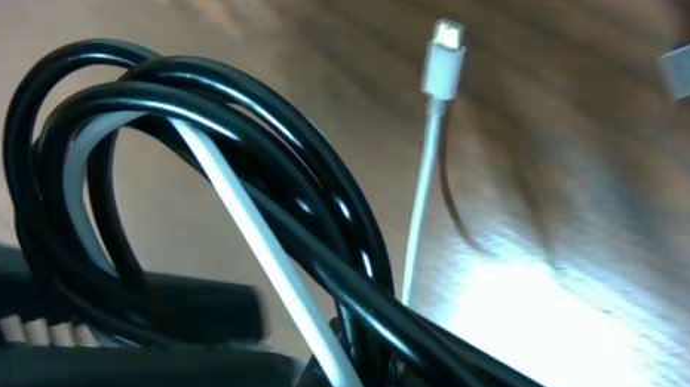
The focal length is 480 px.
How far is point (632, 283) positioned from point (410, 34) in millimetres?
106

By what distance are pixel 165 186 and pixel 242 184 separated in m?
0.201

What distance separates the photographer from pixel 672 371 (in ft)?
0.424

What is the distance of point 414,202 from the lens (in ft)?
0.572

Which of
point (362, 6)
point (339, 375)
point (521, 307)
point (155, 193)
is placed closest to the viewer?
point (339, 375)

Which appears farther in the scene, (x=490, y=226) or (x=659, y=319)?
(x=490, y=226)

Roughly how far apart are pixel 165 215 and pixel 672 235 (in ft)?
0.790

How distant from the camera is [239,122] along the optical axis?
8.8 cm

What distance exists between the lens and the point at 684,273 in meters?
0.125

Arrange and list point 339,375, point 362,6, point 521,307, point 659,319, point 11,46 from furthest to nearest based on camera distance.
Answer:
point 11,46, point 362,6, point 521,307, point 659,319, point 339,375

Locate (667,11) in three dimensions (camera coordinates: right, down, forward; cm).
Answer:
(8.4, -4.8, 12.2)

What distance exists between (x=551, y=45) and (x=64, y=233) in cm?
13.9

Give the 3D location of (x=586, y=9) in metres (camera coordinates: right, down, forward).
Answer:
(0.069, -0.052, 0.133)

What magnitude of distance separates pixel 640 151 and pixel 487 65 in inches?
2.04

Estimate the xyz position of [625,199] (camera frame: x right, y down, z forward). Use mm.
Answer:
(79, 2, 132)

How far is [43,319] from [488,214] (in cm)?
12.7

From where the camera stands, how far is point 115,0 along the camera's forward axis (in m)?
0.283

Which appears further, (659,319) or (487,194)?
(487,194)

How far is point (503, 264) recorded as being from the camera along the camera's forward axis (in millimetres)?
156

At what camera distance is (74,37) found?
31.8 cm

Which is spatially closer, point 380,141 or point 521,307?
point 521,307

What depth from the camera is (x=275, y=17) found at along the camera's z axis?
0.679ft

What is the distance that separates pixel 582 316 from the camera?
0.143m
